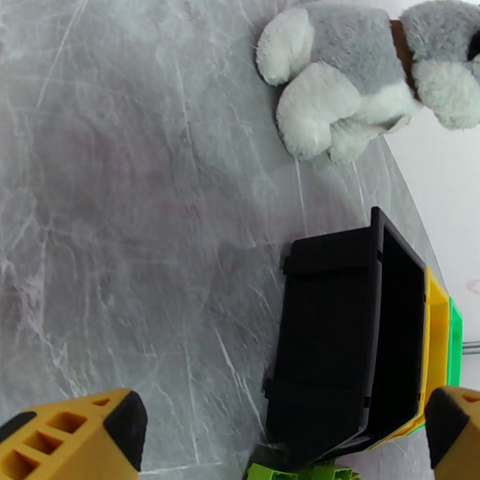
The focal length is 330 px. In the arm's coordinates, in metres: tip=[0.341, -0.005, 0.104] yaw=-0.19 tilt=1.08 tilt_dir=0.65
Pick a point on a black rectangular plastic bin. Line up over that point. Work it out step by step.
Black rectangular plastic bin: pixel (343, 387)
Spot straight below the gripper: (140, 369)
Gap right in the picture ~ 0.094 m
Gap up in the picture ~ -0.011 m
Picture right, in the arm's axes = (cos(yaw), sin(yaw)) = (cos(-0.19), sin(-0.19)) = (0.982, -0.189)
Picture up, in the arm's axes = (-sin(yaw), cos(yaw)) = (0.189, 0.982)
Move = gap right * picture right + gap up * picture up = 0.094 * (0.982, -0.189) + (-0.011) * (0.189, 0.982) = (0.090, -0.029) m
Goal = tip + move = (0.341, -0.005) + (0.090, -0.029) = (0.431, -0.034) m
Length of the move = sqrt(0.090**2 + (-0.029)**2) = 0.095 m
Lined up to begin with (within 0.02 m)? 0.095 >= 0.02, so no
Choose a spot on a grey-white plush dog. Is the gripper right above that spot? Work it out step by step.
Grey-white plush dog: pixel (359, 69)
Spot straight below the gripper: (140, 369)
Gap right in the picture ~ 0.093 m
Gap up in the picture ~ 0.203 m
Picture right, in the arm's axes = (cos(yaw), sin(yaw)) = (cos(-0.19), sin(-0.19)) = (0.982, -0.189)
Picture up, in the arm's axes = (-sin(yaw), cos(yaw)) = (0.189, 0.982)
Move = gap right * picture right + gap up * picture up = 0.093 * (0.982, -0.189) + 0.203 * (0.189, 0.982) = (0.130, 0.182) m
Goal = tip + move = (0.341, -0.005) + (0.130, 0.182) = (0.471, 0.177) m
Length of the move = sqrt(0.130**2 + 0.182**2) = 0.224 m
Lined up (within 0.02 m)? 0.224 >= 0.02, so no
